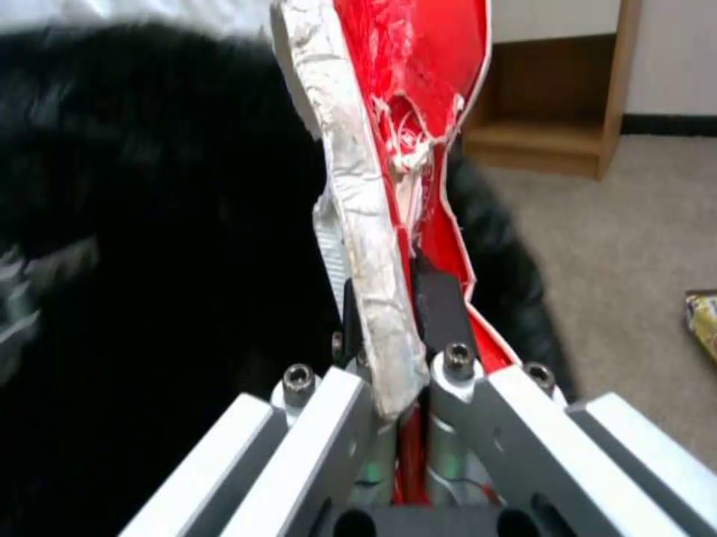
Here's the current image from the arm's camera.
* **measured distance the surface at [616, 209] to the surface at [679, 339]:** 35.6 cm
* **the surface at [537, 159] to the surface at [664, 342] straight line:** 57.8 cm
* **more distant of the surface at [570, 86] / the surface at [616, 209]:** the surface at [570, 86]
* **the surface at [638, 317] observed depth:** 59.6 cm
* **d_depth(the surface at [537, 159], the surface at [664, 342]):** 47.9 cm
